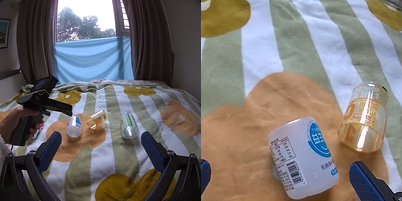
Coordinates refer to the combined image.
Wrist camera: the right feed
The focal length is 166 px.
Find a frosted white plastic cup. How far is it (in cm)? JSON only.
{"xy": [303, 157], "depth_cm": 15.6}
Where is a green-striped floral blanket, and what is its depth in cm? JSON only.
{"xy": [254, 63], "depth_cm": 26.3}
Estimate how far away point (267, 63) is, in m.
0.266
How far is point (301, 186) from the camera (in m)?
0.150
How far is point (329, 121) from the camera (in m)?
0.230
